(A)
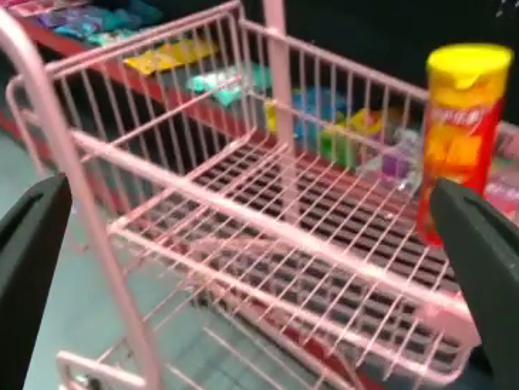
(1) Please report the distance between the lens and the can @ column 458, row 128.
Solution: 17.5 inches
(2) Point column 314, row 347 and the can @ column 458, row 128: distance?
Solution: 26.1 inches
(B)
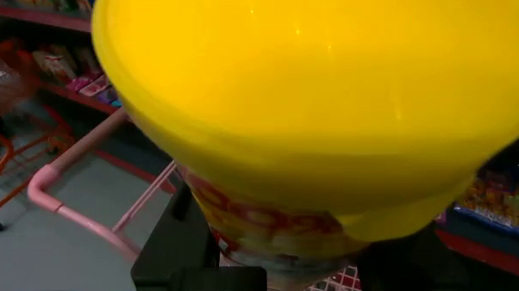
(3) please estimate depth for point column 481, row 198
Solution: 28.7 inches
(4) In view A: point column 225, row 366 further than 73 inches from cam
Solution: no
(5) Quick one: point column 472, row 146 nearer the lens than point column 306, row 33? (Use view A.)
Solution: yes
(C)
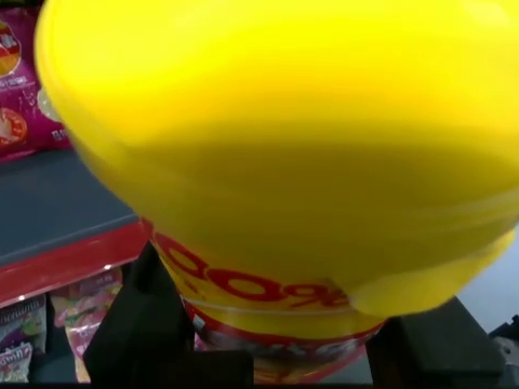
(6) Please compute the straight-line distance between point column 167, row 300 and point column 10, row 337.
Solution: 30.8 inches
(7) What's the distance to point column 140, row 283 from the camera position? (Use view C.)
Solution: 3.1 inches
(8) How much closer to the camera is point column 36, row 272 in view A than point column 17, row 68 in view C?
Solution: 11.2 inches
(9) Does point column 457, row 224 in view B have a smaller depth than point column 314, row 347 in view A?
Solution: yes
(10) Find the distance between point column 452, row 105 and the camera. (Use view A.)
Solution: 17.3 inches
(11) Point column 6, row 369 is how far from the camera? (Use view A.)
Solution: 3.3 inches
